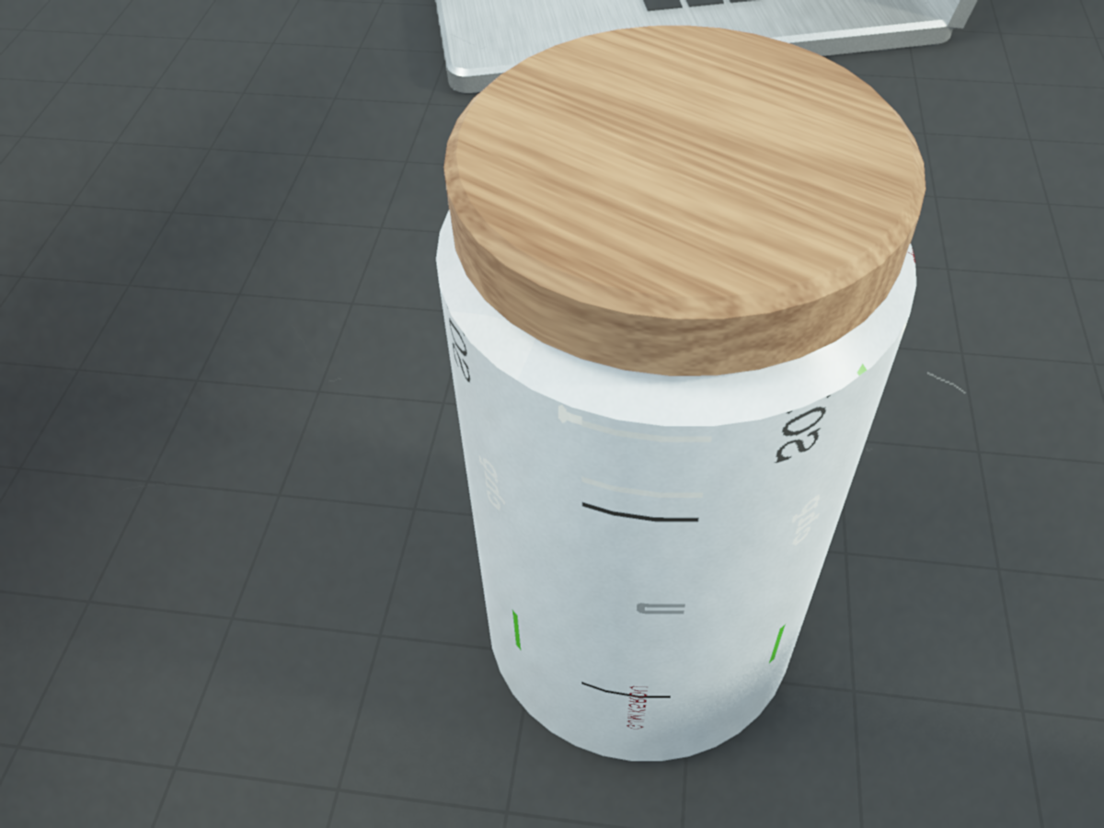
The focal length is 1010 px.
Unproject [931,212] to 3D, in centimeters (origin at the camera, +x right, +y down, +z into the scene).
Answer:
(14.1, -7.5, 37.3)

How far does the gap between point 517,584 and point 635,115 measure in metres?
0.092

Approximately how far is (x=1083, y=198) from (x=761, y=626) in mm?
268

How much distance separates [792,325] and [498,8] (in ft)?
1.200

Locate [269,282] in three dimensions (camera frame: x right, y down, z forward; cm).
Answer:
(-10.0, -4.6, 35.6)

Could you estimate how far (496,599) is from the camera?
21.8 cm

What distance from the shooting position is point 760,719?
249 mm

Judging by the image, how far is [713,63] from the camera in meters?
0.165

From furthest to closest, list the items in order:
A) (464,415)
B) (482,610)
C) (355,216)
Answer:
(355,216) > (482,610) > (464,415)

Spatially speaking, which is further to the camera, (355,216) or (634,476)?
(355,216)

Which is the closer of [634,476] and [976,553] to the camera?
[634,476]

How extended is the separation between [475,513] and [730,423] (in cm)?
7.8

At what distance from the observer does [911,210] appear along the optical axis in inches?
5.56

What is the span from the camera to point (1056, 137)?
1.315 ft

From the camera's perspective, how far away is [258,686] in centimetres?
25.7

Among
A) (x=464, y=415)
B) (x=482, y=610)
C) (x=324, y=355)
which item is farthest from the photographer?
(x=324, y=355)

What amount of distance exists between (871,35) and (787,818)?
0.339 metres

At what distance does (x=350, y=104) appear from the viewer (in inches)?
16.82

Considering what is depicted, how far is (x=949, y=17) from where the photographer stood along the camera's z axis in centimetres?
43.6

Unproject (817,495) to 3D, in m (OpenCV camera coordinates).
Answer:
(0.044, 0.014, 0.168)

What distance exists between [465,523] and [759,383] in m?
0.160

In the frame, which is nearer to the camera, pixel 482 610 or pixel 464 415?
pixel 464 415

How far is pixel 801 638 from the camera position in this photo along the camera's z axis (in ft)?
0.862
